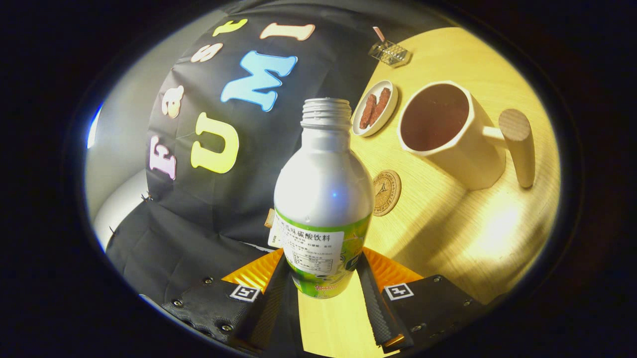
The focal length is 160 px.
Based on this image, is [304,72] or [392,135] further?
[304,72]

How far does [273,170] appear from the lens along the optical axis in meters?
0.716

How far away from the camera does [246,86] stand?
552 millimetres

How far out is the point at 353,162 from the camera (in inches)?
3.37

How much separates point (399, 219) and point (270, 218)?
40.5 cm

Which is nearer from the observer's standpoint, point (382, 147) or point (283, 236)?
point (283, 236)

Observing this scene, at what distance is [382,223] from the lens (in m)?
0.277

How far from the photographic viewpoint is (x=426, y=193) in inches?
8.30

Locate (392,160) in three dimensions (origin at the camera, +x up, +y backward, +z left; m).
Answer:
(0.058, -0.305, -0.139)

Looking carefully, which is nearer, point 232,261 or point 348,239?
point 348,239

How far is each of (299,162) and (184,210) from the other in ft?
3.655

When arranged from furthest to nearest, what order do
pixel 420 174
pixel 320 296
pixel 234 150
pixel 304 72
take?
pixel 234 150, pixel 304 72, pixel 420 174, pixel 320 296

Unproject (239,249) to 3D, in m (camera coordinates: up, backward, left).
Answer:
(-0.425, -0.788, 0.488)

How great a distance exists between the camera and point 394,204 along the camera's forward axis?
0.265m

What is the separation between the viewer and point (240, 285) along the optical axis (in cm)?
7.0

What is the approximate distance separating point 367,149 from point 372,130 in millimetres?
62

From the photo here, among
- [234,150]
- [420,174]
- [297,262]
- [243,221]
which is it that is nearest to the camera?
[297,262]

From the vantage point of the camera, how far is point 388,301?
58 mm

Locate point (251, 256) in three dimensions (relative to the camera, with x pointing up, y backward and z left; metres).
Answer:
(-0.465, -0.778, 0.410)

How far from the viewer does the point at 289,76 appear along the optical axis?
1.823ft

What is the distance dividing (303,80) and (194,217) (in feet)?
3.511

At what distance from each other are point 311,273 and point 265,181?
687 mm
